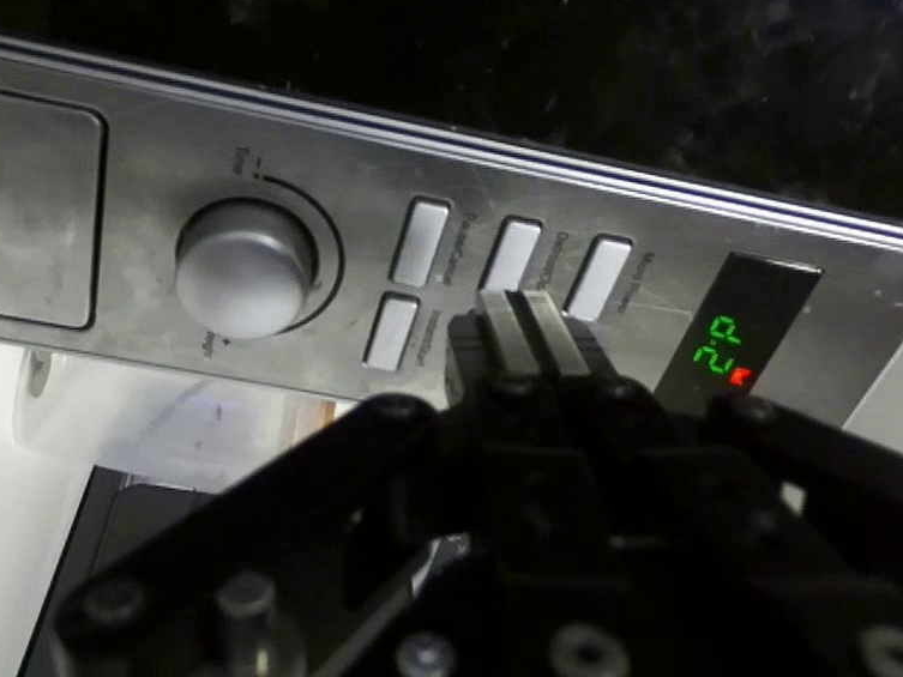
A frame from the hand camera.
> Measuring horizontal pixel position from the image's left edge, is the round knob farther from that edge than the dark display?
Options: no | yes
no
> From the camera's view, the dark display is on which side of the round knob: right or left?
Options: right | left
right
